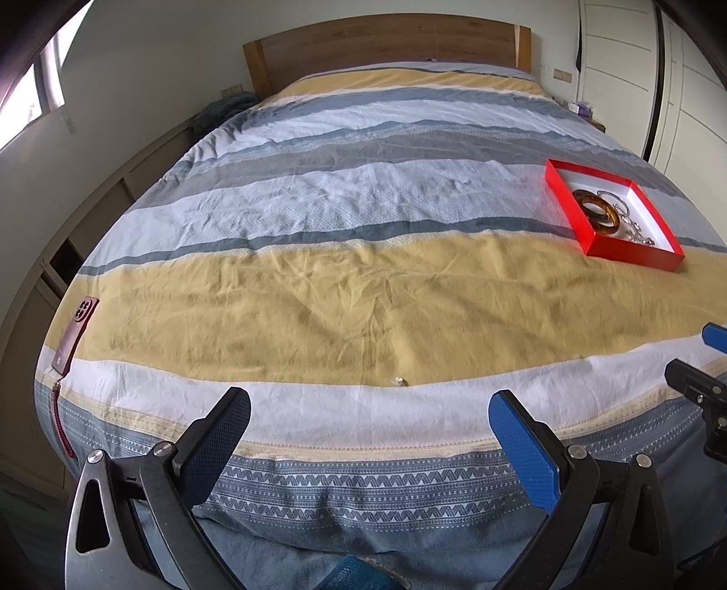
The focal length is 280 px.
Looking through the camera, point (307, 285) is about 272 millimeters away.
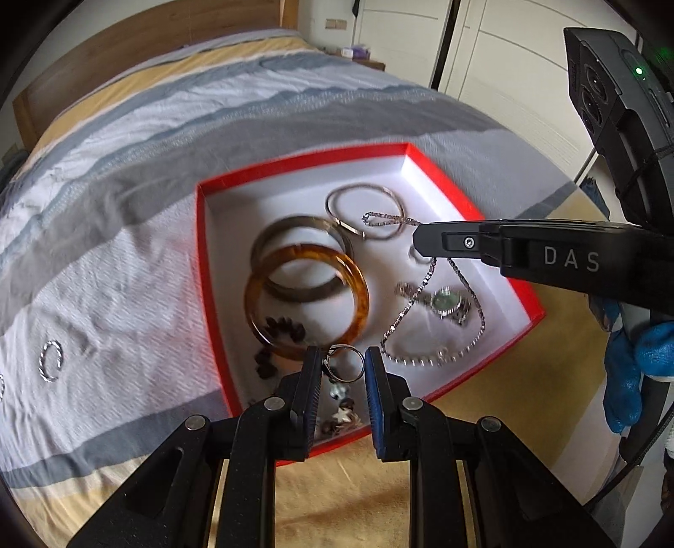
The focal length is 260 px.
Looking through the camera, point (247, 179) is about 194 millimeters away.
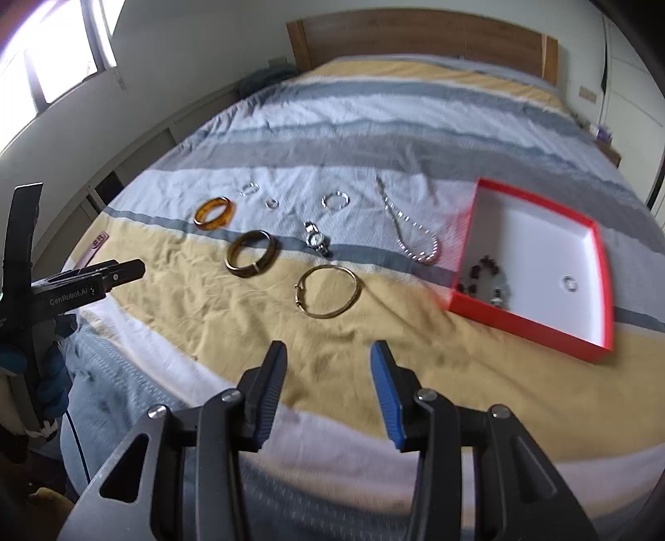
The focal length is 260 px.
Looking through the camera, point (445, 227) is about 301 millimeters away.
